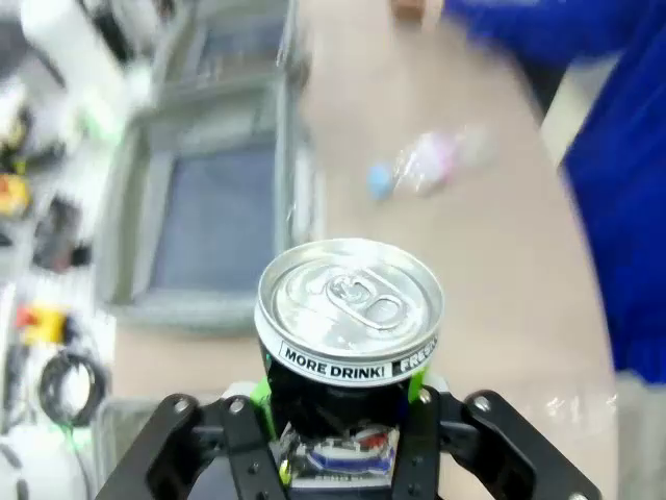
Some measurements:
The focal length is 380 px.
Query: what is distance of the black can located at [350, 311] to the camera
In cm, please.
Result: 10.3 centimeters
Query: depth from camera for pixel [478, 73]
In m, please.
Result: 0.521 meters
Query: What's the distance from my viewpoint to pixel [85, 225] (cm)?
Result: 62.0 centimeters
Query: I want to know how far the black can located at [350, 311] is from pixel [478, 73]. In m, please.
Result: 0.566 meters
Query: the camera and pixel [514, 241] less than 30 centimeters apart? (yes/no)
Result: no
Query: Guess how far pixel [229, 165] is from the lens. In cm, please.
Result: 46.7 centimeters
